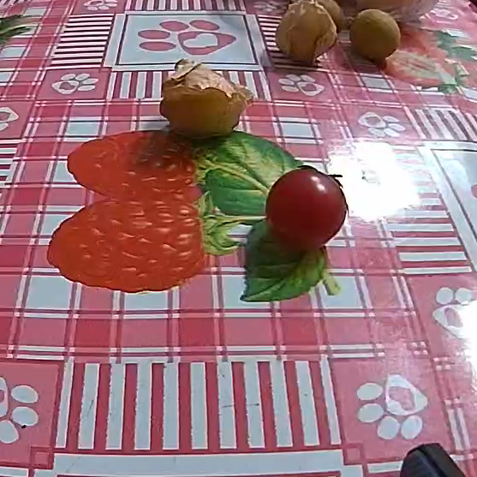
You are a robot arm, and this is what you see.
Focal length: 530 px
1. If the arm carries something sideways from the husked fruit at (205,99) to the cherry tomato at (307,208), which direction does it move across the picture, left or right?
Right.
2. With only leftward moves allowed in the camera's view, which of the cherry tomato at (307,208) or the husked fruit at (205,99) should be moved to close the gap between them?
The cherry tomato.
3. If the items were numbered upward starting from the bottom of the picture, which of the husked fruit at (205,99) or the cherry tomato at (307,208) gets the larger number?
The husked fruit.
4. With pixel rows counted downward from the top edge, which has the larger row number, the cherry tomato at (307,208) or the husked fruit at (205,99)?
The cherry tomato.
